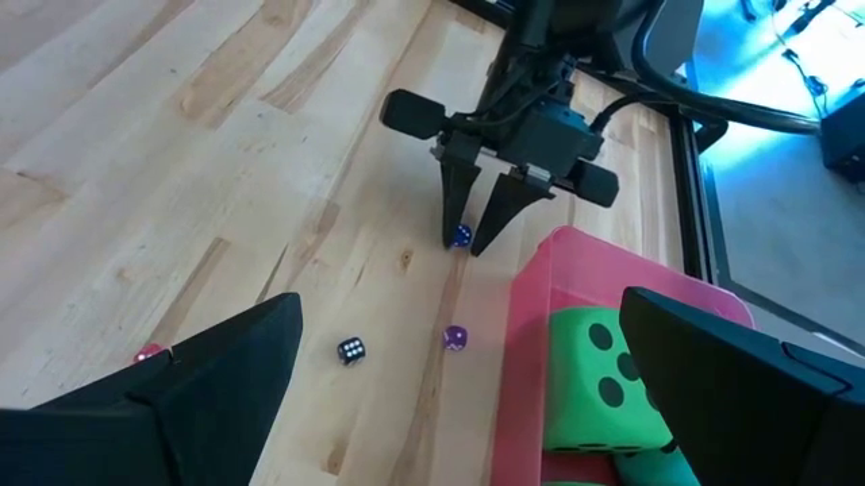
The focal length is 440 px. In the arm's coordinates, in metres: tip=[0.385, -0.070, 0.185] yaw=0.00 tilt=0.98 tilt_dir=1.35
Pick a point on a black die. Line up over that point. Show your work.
Black die: at (349, 350)
Spot straight below the gripper: (343, 442)
Gap right in the picture ≈ -0.005 m
Gap up in the picture ≈ 0.052 m
Picture right, in the arm's axes = (cos(yaw), sin(yaw)) = (cos(0.00), sin(0.00)) = (1.000, 0.000)
Picture up, in the arm's axes = (-sin(yaw), cos(yaw)) = (0.000, 1.000)
Move = gap right × picture right + gap up × picture up = -0.005 × (1.000, 0.000) + 0.052 × (0.000, 1.000) = (-0.005, 0.052) m
Target = tip + move = (0.385, -0.070) + (-0.005, 0.052) = (0.380, -0.018) m
Length of the move = √((-0.005)² + 0.052²) = 0.052 m
Lined up before the move (within 0.02 m)? 0.052 ≥ 0.02, so no
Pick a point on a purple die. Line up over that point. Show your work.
Purple die: at (454, 332)
Spot straight below the gripper: (343, 442)
Gap right in the picture ≈ 0.068 m
Gap up in the picture ≈ 0.075 m
Picture right, in the arm's axes = (cos(yaw), sin(yaw)) = (cos(0.00), sin(0.00)) = (1.000, 0.000)
Picture up, in the arm's axes = (-sin(yaw), cos(yaw)) = (0.000, 1.000)
Move = gap right × picture right + gap up × picture up = 0.068 × (1.000, 0.000) + 0.075 × (0.000, 1.000) = (0.068, 0.075) m
Target = tip + move = (0.385, -0.070) + (0.068, 0.075) = (0.453, 0.005) m
Length of the move = √(0.068² + 0.075²) = 0.101 m
Lined up before the move (within 0.02 m)? 0.101 ≥ 0.02, so no
